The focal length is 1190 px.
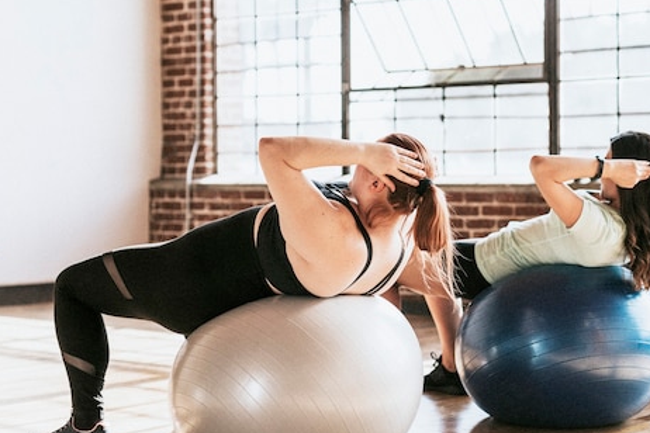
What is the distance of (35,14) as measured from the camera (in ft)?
25.3

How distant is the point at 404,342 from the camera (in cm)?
313

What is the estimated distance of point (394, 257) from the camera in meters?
3.11

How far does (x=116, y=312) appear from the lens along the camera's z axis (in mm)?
3267

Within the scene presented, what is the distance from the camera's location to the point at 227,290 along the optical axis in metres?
3.11

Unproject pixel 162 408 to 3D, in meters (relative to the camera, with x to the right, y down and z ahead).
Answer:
(-0.56, 0.66, 4.11)

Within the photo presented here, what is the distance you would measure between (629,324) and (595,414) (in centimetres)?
30

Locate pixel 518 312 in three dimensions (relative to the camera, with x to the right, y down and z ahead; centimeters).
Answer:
(58, 29, 357)

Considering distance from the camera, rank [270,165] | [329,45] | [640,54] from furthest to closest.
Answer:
[329,45]
[640,54]
[270,165]

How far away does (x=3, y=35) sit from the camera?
7.54 meters

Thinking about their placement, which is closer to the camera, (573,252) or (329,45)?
(573,252)

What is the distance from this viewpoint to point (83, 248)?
8090mm

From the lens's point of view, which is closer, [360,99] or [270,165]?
[270,165]

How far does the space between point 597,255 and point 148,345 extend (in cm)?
277

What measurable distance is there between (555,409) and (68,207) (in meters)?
5.05

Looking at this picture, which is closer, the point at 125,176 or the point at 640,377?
the point at 640,377

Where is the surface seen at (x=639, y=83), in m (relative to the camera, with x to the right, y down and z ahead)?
(1.73, -0.73, 6.50)

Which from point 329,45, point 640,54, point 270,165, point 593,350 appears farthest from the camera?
point 329,45

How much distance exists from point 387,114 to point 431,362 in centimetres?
269

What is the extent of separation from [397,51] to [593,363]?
4241 mm

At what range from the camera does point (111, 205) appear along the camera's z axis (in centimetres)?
826

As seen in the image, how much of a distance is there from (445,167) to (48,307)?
104 inches

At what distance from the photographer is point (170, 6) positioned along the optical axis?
8.44 meters
